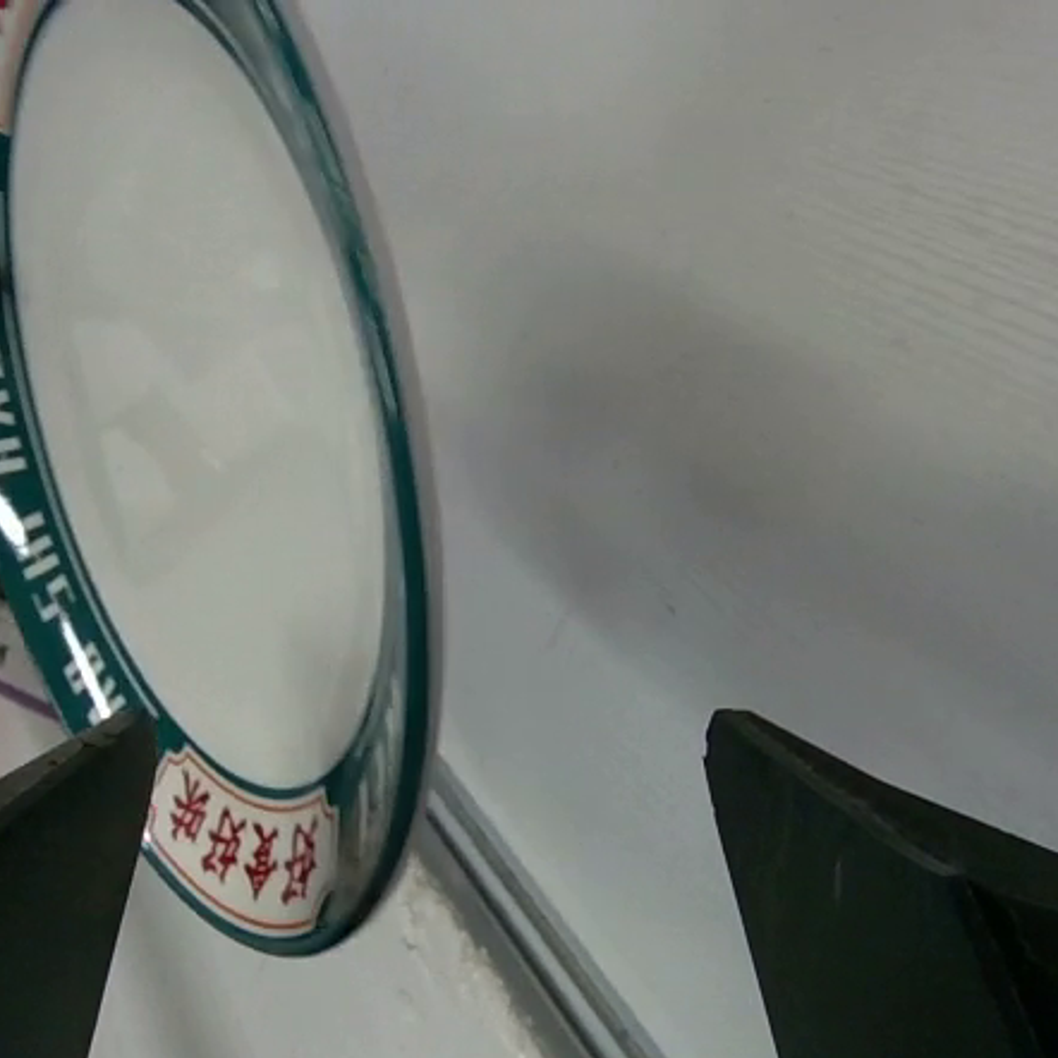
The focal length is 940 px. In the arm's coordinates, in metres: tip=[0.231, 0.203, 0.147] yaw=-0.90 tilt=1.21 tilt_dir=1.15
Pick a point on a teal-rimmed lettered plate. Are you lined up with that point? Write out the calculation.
Teal-rimmed lettered plate: at (183, 405)
Where the gripper would land if lowered vertically: (876, 717)
Offset right in the picture ≈ -0.048 m
Offset up in the picture ≈ 0.061 m
Picture right, in the arm's axes = (cos(yaw), sin(yaw)) = (cos(-0.90), sin(-0.90)) = (0.622, -0.783)
Picture up, in the arm's axes = (-sin(yaw), cos(yaw)) = (0.783, 0.622)
Move = offset right * picture right + offset up * picture up = -0.048 * (0.622, -0.783) + 0.061 * (0.783, 0.622) = (0.018, 0.076) m
Goal = tip + move = (0.231, 0.203) + (0.018, 0.076) = (0.249, 0.279) m
Length of the move = sqrt(0.018^2 + 0.076^2) = 0.078 m
Lined up (within 0.02 m)? 0.078 >= 0.02, so no
